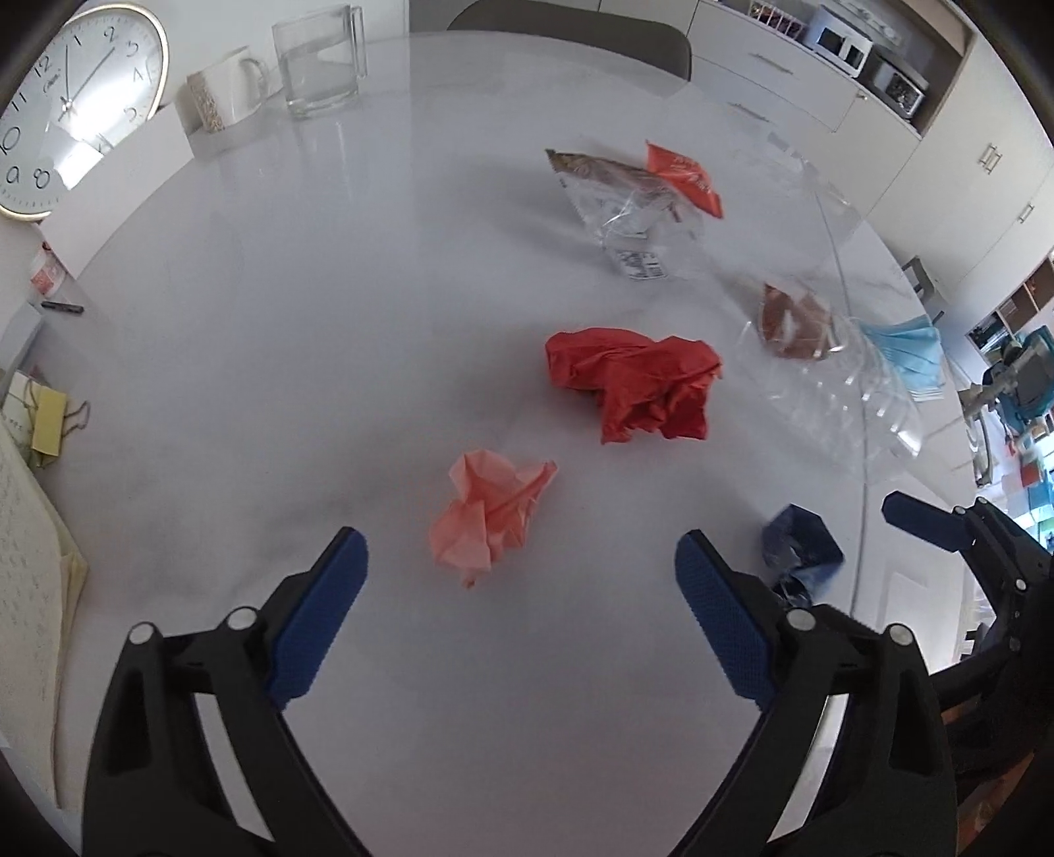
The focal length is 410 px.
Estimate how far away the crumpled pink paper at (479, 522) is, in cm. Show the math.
Physical span ≈ 4.4 cm
Opposite edges: (458, 570), (508, 460)
Span in pixels = sqrt((508 - 458)^2 + (570 - 460)^2) = 121 px
Distance from the camera = focal length * physical span / span in pixels = 410 * 4.4 / 121 = 14.9 cm
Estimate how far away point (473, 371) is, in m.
0.189
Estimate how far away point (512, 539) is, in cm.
15.3
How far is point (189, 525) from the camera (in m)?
0.143
